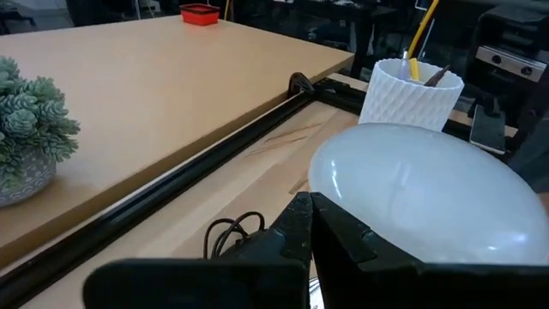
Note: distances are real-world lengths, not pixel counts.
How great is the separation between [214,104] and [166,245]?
0.27m

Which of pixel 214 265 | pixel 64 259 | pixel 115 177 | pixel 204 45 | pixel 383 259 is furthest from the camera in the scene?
pixel 204 45

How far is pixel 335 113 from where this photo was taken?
0.49m

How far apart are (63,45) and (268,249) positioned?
2.642 ft

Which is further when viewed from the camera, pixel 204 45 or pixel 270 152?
pixel 204 45

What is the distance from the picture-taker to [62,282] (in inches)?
8.66

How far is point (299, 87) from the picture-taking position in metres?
0.53

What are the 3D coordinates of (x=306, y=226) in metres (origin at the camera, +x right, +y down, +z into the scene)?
(0.008, 0.019, 0.075)

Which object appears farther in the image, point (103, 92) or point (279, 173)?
point (103, 92)

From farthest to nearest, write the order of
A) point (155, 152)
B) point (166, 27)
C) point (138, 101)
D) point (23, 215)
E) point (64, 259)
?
point (166, 27), point (138, 101), point (155, 152), point (23, 215), point (64, 259)

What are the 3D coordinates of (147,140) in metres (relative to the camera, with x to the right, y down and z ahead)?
(-0.174, -0.023, 0.373)

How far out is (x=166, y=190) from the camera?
0.30 metres

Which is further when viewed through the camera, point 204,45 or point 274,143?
point 204,45

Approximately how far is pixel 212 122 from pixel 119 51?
0.39 meters

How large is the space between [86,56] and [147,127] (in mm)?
347

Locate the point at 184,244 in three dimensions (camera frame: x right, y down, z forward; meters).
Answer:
(-0.086, 0.081, 0.259)

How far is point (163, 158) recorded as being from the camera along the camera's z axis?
0.34 m

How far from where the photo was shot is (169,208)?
29.1 centimetres

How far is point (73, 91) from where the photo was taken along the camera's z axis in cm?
47.0

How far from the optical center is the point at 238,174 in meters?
0.34

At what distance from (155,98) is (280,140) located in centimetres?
23.4

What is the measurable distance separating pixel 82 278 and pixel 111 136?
0.21m

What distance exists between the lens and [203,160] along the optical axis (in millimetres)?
347
